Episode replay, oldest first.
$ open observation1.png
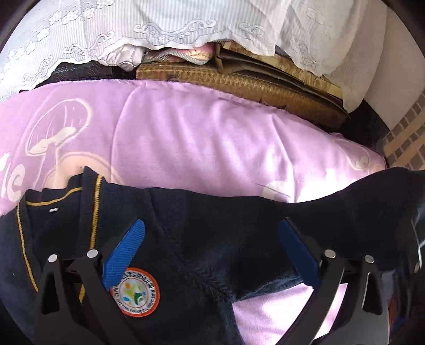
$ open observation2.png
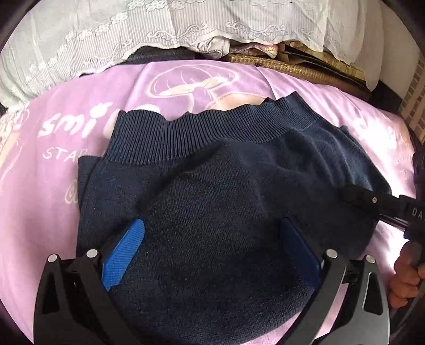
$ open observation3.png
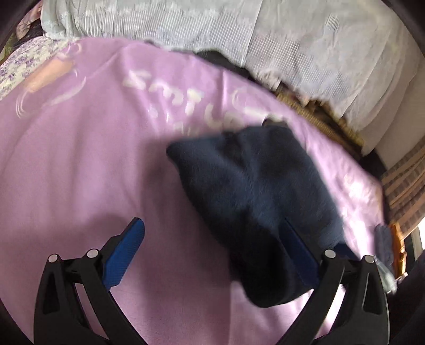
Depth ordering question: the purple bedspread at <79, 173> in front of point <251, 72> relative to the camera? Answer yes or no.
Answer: yes
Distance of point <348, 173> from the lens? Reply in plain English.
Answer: It's 39.1 centimetres away.
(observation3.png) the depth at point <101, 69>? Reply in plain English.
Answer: It's 21.7 centimetres away.
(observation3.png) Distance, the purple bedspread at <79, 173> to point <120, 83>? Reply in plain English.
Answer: Around 17.3 centimetres.
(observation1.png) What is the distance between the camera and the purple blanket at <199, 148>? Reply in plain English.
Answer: Somewhere near 19.3 centimetres.
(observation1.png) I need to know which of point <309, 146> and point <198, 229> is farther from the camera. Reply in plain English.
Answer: I'd go with point <309, 146>.
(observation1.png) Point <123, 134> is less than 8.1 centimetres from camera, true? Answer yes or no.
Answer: no
